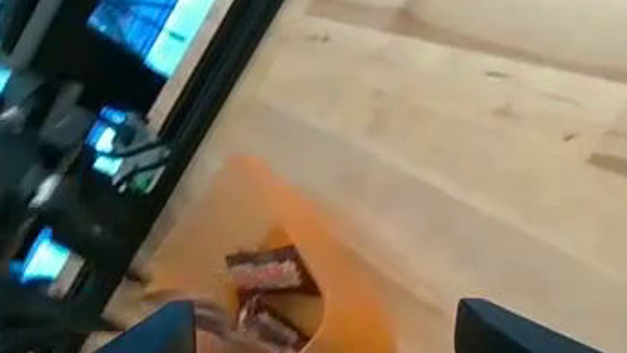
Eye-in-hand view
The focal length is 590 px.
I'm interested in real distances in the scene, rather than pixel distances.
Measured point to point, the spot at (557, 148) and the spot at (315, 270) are 14.2 cm apart.
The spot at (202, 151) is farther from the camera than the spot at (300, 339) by 24.4 cm.
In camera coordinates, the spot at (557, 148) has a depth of 31.8 cm.
